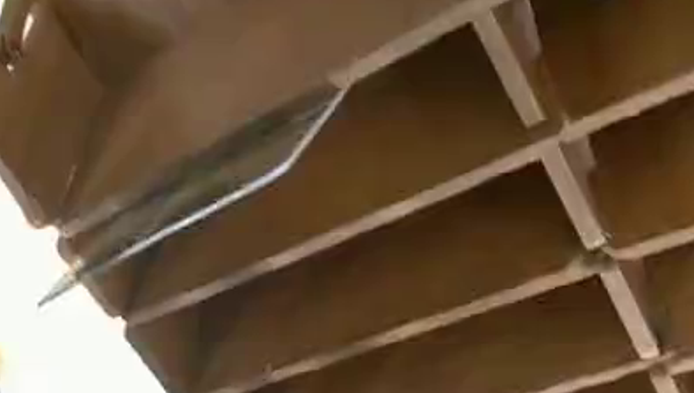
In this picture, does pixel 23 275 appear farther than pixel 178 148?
Yes

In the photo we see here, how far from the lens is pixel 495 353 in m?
0.186

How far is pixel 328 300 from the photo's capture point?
0.189m

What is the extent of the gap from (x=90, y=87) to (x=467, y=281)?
11.7 cm

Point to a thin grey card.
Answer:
(189,196)

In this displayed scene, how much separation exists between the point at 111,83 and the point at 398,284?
10.1 centimetres

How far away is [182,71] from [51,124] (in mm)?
36

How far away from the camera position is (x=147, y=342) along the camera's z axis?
187 mm

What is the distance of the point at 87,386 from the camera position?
37.6 centimetres

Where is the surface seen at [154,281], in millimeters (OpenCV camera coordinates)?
(-48, 21, 186)

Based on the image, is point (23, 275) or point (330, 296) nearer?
point (330, 296)

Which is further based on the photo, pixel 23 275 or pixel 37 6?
pixel 23 275

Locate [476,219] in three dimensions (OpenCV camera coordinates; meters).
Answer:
(0.029, 0.006, 0.179)

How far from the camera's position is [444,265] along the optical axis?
6.92 inches

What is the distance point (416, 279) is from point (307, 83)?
53 millimetres

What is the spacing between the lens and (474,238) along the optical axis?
17.6cm

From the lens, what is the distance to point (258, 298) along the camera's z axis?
0.665ft

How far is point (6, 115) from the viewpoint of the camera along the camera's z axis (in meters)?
0.178
